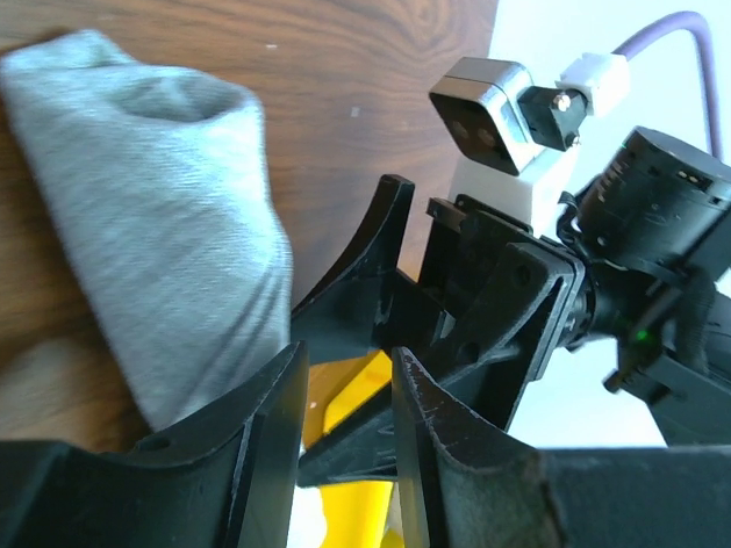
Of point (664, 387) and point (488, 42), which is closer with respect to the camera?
point (664, 387)

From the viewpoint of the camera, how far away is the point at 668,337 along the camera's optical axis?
0.724 feet

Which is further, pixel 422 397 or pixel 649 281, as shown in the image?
pixel 649 281

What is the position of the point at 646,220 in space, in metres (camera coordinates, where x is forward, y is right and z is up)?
(0.206, 0.131, 0.025)

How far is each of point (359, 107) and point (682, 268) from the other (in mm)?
193

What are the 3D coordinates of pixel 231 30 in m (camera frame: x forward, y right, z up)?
(0.163, -0.048, 0.087)

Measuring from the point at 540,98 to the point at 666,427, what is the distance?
7.46 inches

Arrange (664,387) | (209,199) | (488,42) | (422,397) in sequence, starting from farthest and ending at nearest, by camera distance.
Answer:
(488,42) → (664,387) → (209,199) → (422,397)

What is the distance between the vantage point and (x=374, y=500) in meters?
0.322

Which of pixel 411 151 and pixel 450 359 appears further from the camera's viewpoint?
pixel 411 151

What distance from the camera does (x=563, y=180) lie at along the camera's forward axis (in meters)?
0.190

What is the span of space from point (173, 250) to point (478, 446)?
0.305 ft

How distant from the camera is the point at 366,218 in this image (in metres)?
0.234

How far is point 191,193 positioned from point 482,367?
0.124 metres

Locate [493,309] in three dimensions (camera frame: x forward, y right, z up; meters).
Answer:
(0.162, 0.046, -0.013)

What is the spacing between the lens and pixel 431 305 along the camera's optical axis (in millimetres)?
224

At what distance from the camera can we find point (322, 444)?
16.6 cm

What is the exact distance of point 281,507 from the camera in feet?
0.332

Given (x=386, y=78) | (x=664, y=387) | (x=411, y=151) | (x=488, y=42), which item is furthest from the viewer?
(x=488, y=42)

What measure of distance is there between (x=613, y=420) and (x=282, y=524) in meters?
0.685

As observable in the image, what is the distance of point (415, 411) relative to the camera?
8.9 cm

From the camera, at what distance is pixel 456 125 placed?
192 mm

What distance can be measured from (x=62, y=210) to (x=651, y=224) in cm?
22.8
